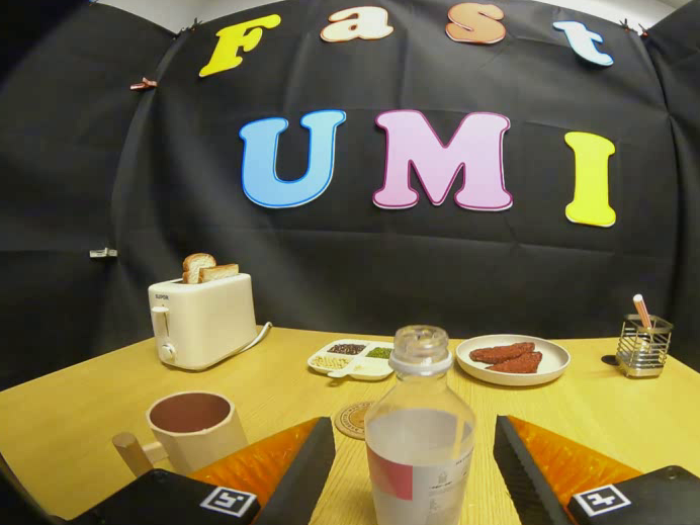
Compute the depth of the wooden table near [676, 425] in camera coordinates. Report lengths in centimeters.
18.8
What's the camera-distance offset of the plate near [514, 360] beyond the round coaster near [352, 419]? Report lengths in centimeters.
12.2
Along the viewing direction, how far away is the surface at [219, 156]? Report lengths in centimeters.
91.7
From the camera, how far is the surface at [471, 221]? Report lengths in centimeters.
73.3
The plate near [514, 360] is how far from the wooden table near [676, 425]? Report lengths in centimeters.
28.7
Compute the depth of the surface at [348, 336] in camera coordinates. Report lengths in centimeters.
68.8
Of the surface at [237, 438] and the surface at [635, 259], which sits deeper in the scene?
surface at [635, 259]
